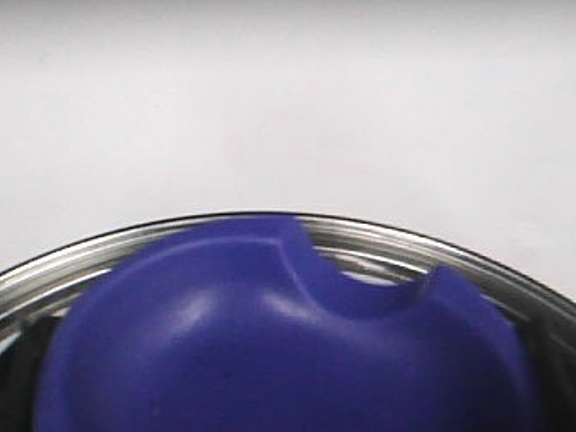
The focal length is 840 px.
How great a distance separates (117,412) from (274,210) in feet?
1.117

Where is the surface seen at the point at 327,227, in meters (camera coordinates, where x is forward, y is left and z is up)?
(0.206, -0.010, -0.003)

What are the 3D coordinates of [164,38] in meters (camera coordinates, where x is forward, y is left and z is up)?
(0.378, 0.056, 0.081)

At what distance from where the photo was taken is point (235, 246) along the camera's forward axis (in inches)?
4.28

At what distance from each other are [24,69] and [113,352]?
29.6cm

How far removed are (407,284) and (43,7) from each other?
0.294 metres

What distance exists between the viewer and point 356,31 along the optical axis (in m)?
0.398

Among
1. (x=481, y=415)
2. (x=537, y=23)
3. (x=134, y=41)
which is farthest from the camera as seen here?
(x=537, y=23)

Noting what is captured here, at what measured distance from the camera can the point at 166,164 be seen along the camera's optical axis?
0.410 metres

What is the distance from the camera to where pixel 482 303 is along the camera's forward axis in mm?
106

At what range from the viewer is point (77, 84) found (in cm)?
37.9

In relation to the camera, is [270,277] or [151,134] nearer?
[270,277]

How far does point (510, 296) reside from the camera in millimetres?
210

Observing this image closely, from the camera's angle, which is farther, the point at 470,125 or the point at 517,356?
the point at 470,125

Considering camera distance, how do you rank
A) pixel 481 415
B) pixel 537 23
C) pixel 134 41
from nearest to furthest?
pixel 481 415, pixel 134 41, pixel 537 23

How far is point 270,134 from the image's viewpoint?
0.415 meters

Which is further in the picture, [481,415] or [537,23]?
[537,23]

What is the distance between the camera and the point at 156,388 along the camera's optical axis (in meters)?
0.101

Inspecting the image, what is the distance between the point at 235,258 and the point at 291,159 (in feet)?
1.042

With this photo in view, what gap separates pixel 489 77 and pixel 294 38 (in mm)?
106

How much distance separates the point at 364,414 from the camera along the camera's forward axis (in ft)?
0.334

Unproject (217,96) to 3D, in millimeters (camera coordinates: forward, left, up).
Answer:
(398, 33, 57)
